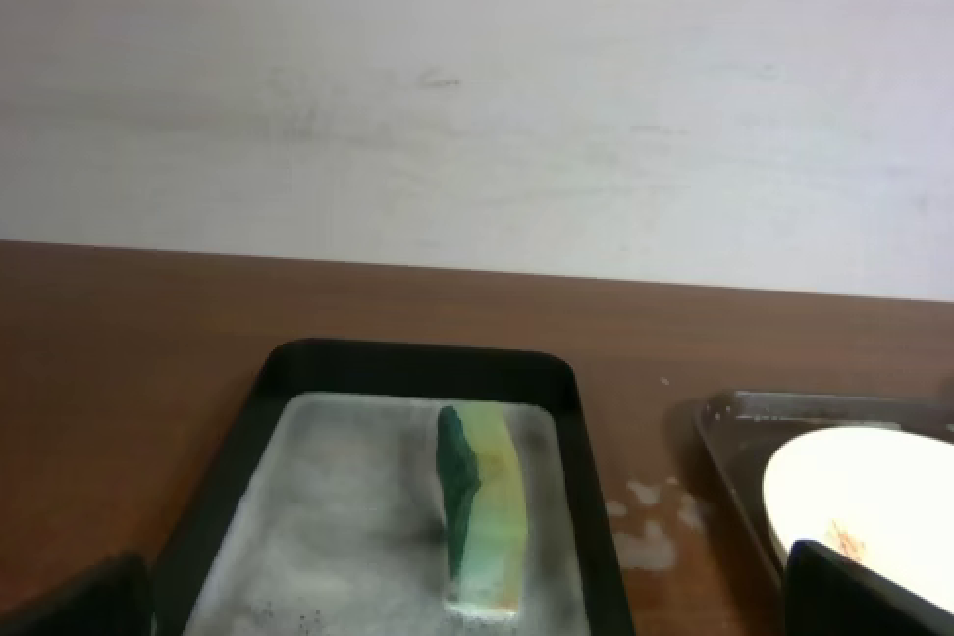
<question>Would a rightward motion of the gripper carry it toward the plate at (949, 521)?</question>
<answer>Yep</answer>
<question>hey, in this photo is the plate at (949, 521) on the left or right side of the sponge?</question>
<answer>right</answer>
